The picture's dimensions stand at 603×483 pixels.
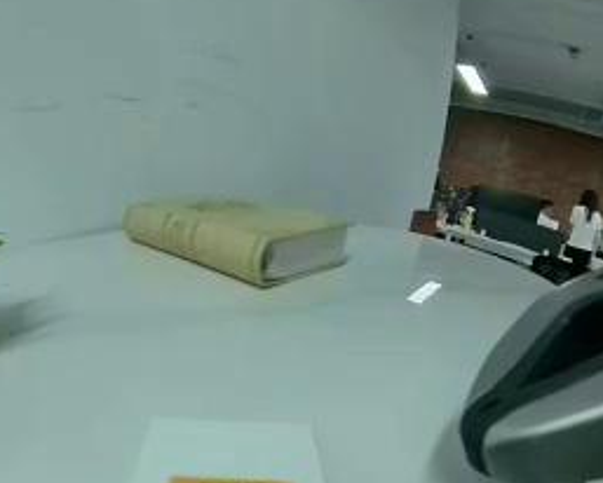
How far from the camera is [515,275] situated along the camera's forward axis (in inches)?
21.77

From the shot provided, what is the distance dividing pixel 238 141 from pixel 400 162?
842 mm

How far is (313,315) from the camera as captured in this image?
275 mm

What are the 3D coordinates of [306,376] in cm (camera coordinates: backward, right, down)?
(-19.0, 0.4, 7.5)

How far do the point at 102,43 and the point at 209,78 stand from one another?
0.625 ft

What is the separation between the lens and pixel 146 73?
0.477m

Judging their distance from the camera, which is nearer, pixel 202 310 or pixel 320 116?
pixel 202 310

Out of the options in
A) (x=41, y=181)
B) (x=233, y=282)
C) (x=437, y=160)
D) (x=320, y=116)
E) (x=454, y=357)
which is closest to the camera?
(x=454, y=357)

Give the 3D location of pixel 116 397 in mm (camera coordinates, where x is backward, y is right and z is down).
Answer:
(-145, -90, 73)

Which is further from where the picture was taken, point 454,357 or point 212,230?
point 212,230

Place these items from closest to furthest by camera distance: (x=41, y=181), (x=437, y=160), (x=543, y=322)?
(x=543, y=322) → (x=41, y=181) → (x=437, y=160)

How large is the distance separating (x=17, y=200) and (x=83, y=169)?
3.75 inches

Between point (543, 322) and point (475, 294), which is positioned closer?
point (543, 322)

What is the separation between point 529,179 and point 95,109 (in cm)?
546.5

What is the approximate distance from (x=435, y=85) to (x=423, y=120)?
0.635ft

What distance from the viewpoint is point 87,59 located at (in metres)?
0.402

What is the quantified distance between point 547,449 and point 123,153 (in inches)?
20.91

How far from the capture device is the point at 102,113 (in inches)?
17.00

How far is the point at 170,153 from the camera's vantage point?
0.534 m

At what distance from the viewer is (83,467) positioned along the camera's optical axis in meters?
0.100

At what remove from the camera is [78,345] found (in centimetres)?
18.2

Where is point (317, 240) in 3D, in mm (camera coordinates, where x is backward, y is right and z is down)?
(-370, 17, -2)

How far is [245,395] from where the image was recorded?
16.5 cm
